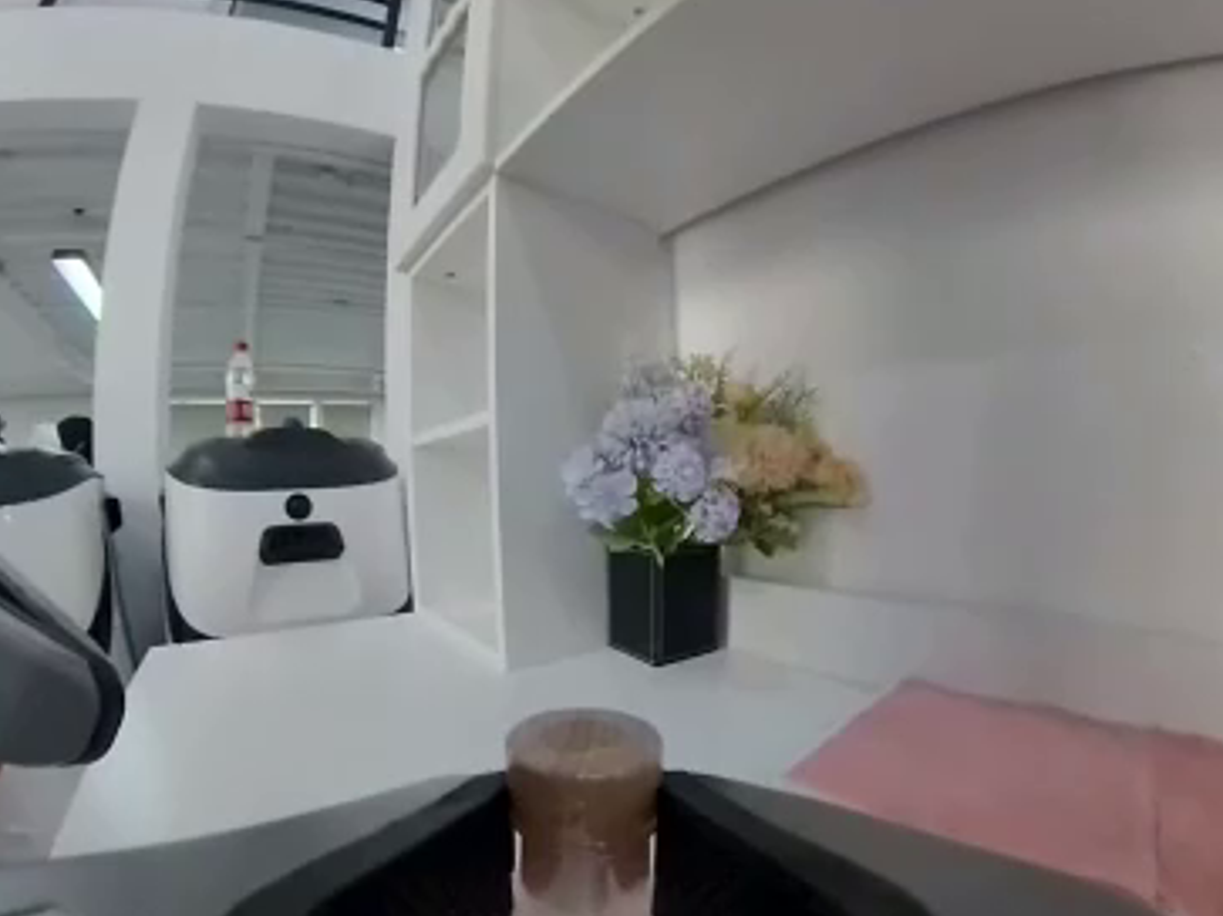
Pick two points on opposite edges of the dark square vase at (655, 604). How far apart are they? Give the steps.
Physical span ≈ 12.1 cm
Edge pixels: (606, 607), (724, 602)
Span in pixels = √((724 - 606)² + (607 - 602)²) = 118 px
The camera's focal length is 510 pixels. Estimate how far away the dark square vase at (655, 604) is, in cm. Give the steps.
Depth = focal length × physical span / span in pixels = 510 × 12.1 / 118 = 52.3 cm
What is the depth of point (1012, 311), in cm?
31.1
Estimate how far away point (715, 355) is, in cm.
54.8
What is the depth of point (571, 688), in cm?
43.7
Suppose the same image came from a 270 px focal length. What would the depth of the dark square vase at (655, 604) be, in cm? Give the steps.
Depth = focal length × physical span / span in pixels = 270 × 12.1 / 118 = 27.7 cm
